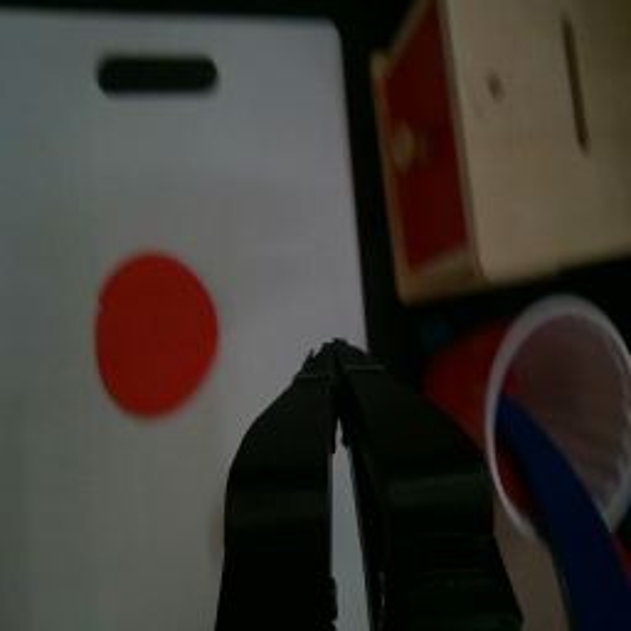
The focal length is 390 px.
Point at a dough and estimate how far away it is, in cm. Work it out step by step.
Location: (156, 333)
Edges: (97, 336), (218, 336)
Size in the image = 218 - 97 = 121 px
Real size ≈ 7.8 cm
Distance = focal length · real size / size in the image = 390 · 7.8 / 121 = 25.1 cm
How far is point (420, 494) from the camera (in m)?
0.070
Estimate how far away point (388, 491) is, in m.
0.073
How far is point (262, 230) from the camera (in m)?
0.281
